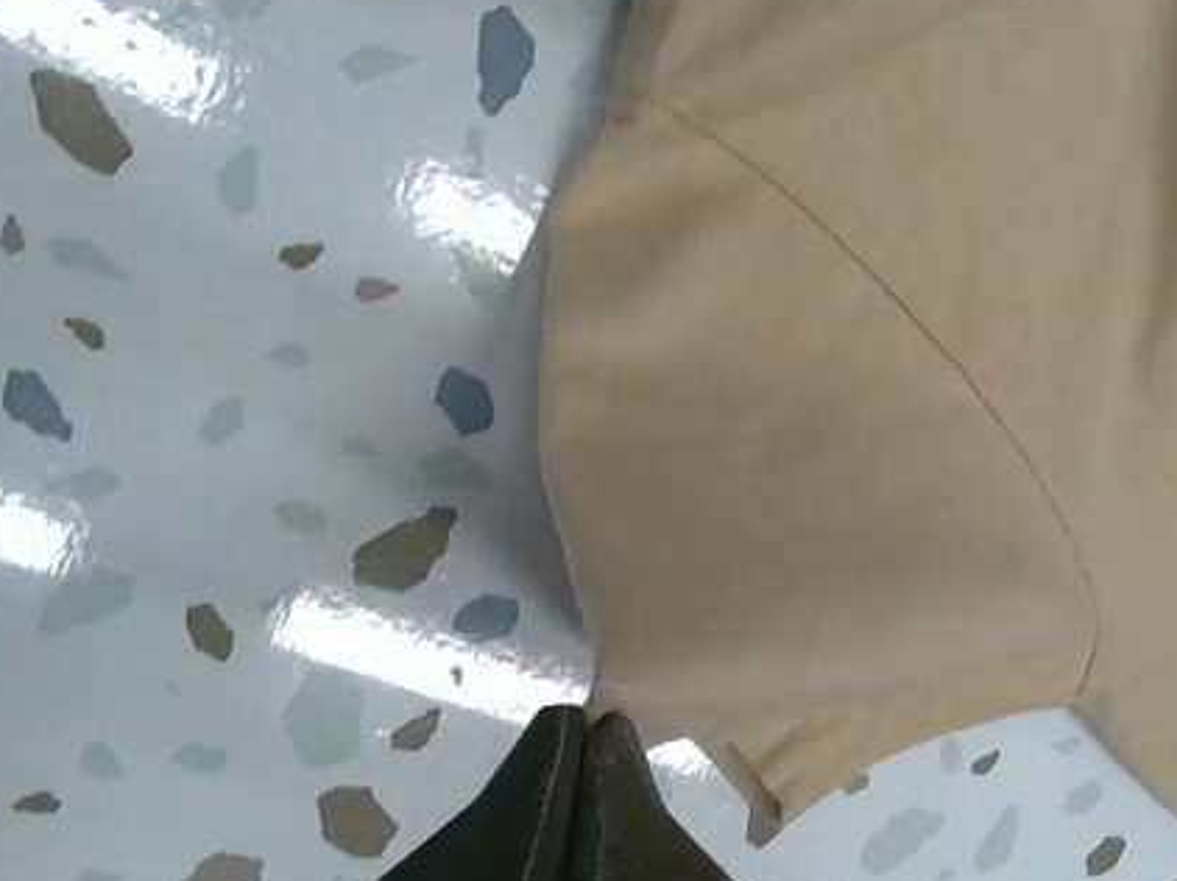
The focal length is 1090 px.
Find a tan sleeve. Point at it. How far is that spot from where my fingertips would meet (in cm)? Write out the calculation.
Where the fingertips would meet: at (585, 729), depth ≈ 14.8 cm
Tan sleeve: at (829, 575), depth ≈ 27.3 cm
Forward = object depth - fingertip depth = 27.3 - 14.8 = 12.5 cm
Right of the fingertips ≈ 5.4 cm
Down from the fingertips ≈ -1.8 cm
Straight-line distance = √(forward² + right² + down²) = √(12.5² + 5.4² + (-1.8)²) = 13.7 cm
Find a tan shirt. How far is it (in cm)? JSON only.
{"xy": [1033, 291], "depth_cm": 28.2}
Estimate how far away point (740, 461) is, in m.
0.263
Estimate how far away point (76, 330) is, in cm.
21.5
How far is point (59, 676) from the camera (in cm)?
22.9
